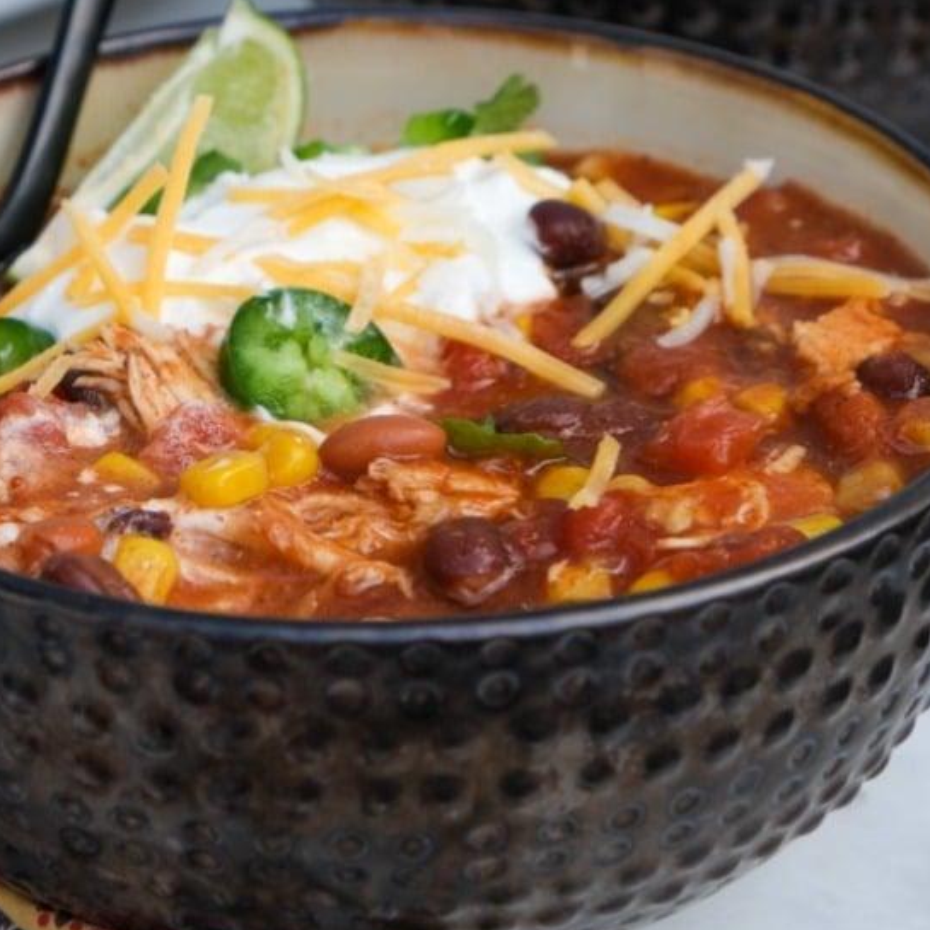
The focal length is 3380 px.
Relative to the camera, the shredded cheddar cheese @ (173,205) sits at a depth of 39 cm.
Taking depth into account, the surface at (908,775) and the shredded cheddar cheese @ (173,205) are 11 cm apart.
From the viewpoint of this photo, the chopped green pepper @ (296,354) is 38 cm away.
